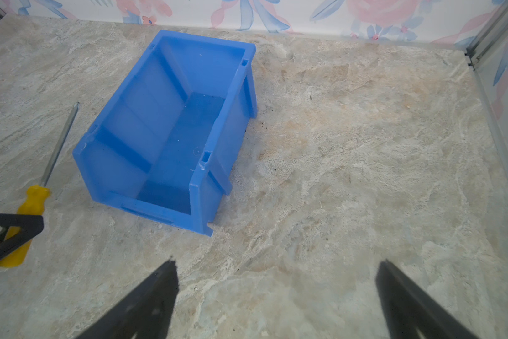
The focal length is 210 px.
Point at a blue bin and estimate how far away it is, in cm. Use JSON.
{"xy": [154, 154], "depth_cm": 34.4}
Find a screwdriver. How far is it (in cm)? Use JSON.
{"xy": [37, 193], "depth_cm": 21.0}
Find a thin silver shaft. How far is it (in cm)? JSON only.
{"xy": [75, 108], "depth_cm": 39.5}
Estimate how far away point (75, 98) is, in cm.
41.6
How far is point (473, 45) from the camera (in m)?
0.458
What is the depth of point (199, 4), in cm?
48.6
